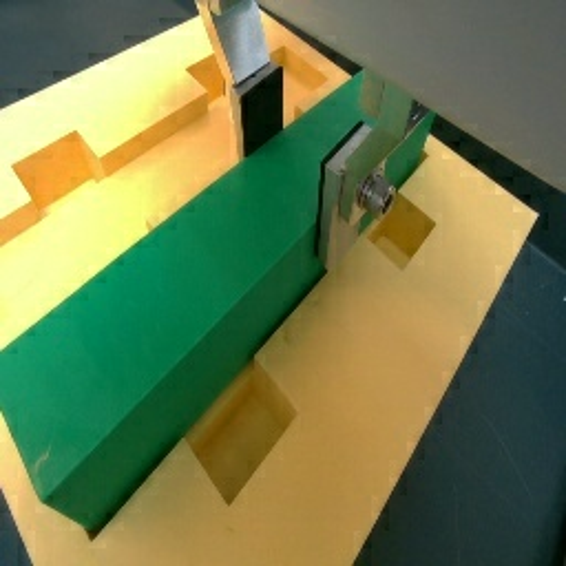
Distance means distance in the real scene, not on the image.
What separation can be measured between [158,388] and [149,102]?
147mm

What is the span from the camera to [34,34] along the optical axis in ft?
1.015

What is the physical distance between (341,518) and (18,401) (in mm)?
95

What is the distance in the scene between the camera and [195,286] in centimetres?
10.7

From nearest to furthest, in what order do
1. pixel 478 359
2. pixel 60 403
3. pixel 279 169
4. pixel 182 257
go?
1. pixel 60 403
2. pixel 182 257
3. pixel 279 169
4. pixel 478 359

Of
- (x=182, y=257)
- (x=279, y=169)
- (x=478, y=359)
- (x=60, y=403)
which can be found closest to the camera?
(x=60, y=403)

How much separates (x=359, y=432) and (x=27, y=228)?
0.533 ft

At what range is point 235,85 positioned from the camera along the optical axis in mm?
125

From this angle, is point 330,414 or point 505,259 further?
point 505,259

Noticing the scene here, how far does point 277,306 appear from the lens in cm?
12.9

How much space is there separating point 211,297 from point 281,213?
0.119 feet

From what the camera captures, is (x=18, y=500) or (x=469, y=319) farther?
(x=469, y=319)

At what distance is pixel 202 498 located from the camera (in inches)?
4.24

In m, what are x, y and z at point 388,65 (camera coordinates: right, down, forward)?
(0.022, -0.032, 0.067)

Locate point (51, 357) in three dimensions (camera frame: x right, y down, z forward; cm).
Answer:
(-6.1, 1.5, 9.3)

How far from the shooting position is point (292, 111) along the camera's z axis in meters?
0.217

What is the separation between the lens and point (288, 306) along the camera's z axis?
138mm

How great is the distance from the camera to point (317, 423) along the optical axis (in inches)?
4.76

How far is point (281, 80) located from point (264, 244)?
53 millimetres

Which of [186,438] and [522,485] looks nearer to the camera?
[186,438]

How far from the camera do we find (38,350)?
0.094m

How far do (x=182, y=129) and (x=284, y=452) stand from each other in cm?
15.2

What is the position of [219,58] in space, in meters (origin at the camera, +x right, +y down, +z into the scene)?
(-0.020, -0.060, 0.123)
